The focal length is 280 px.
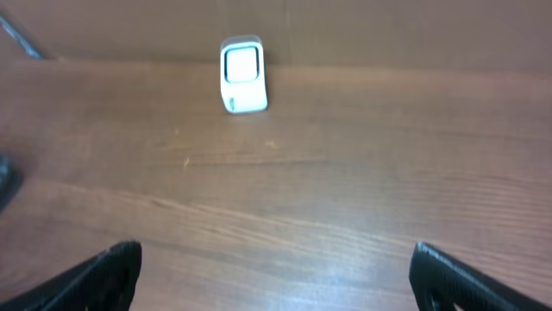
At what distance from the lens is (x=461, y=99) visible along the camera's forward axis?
533 millimetres

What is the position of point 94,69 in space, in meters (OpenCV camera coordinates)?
(-0.504, -0.238, 0.781)

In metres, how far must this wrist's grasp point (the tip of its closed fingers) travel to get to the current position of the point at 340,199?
0.382

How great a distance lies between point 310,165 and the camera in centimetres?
50.2

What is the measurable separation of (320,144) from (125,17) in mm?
572

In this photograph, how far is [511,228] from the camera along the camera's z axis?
1.297 ft

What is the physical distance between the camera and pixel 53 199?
54.4 cm

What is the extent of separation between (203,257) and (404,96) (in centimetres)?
48.0

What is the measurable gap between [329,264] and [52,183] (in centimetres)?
57.0

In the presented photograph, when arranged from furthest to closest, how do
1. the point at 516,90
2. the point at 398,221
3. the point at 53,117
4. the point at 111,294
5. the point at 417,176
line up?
the point at 53,117 > the point at 516,90 > the point at 417,176 > the point at 398,221 > the point at 111,294

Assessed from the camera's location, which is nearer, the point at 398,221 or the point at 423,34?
the point at 398,221

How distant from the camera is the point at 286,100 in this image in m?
0.600

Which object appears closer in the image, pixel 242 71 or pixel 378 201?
pixel 378 201

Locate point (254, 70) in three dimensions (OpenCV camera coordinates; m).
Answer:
(-0.037, -0.167, 0.560)

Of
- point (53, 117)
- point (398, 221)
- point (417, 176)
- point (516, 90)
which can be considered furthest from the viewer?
point (53, 117)

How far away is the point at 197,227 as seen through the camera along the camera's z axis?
467mm

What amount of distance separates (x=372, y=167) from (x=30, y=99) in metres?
0.879

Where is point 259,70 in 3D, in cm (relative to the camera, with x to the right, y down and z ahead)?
(-2.9, -16.7, 55.9)

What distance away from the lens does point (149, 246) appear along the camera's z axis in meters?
0.461

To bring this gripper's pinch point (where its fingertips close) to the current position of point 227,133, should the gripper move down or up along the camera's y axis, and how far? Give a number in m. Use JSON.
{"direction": "up", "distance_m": 0.077}

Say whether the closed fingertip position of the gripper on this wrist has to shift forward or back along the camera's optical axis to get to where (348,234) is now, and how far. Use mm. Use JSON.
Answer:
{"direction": "forward", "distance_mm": 330}

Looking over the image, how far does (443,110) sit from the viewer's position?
0.526 m

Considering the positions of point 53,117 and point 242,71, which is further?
point 53,117

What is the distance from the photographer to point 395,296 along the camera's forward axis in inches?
14.57

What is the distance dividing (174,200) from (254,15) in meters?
0.411

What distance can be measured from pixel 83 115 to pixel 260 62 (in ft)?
1.512

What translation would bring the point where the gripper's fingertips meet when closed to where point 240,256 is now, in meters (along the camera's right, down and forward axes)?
(-0.051, 0.122, 0.336)
